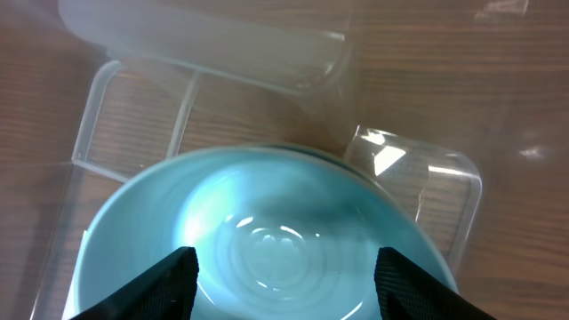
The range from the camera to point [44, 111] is 21 cm.
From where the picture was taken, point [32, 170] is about 21 cm away.
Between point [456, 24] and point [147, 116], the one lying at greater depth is point [147, 116].
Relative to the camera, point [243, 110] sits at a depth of 18 cm.
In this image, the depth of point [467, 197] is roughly 15 cm.
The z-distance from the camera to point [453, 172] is 15 cm.
